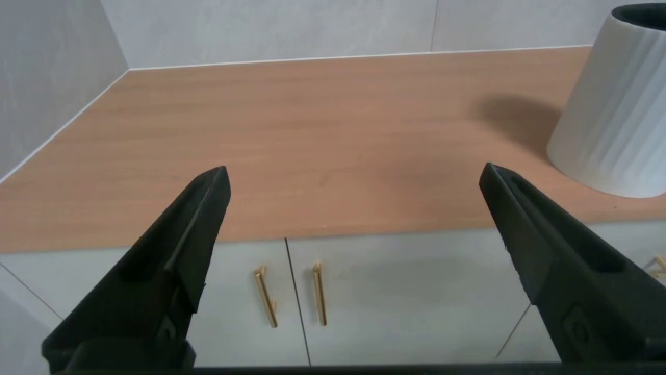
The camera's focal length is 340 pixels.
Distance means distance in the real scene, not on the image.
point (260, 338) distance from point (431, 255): 15 inches
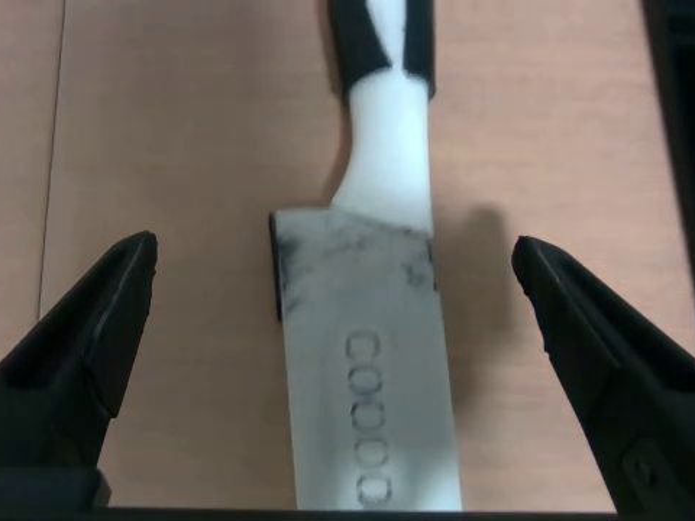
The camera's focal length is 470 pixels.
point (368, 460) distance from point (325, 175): 3 inches
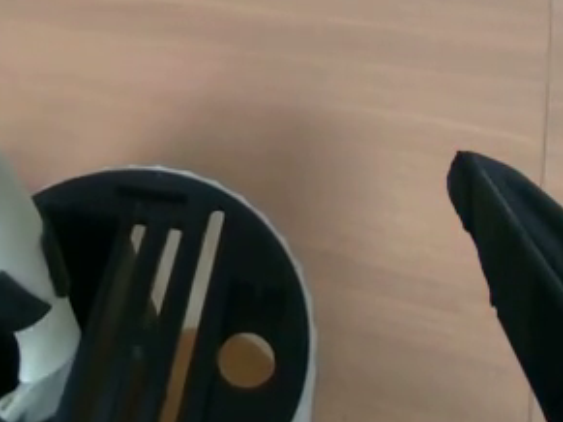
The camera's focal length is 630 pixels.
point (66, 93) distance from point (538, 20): 17 inches
